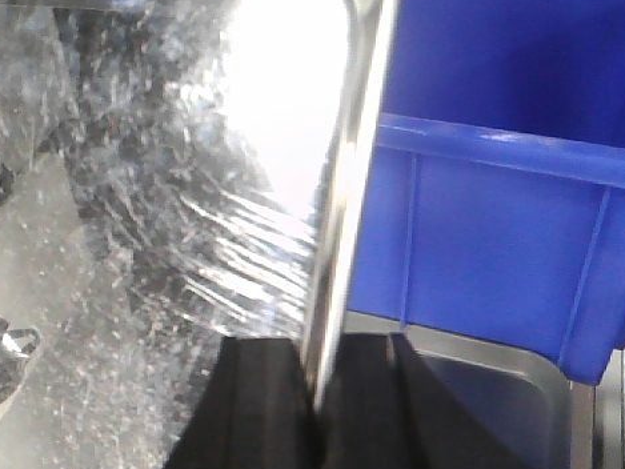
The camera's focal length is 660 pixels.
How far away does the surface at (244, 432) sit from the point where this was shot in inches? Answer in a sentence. From where the picture was taken, the surface at (244, 432) is about 3.5 inches away.
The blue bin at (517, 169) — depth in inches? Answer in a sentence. In camera coordinates, the blue bin at (517, 169) has a depth of 13.8 inches.
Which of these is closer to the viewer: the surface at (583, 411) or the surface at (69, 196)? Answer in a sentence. Of the surface at (69, 196) and the surface at (583, 411), the one nearer the lens is the surface at (69, 196).
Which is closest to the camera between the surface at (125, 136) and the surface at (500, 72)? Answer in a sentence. Of the surface at (125, 136) and the surface at (500, 72), the one in front from the camera's view is the surface at (125, 136).
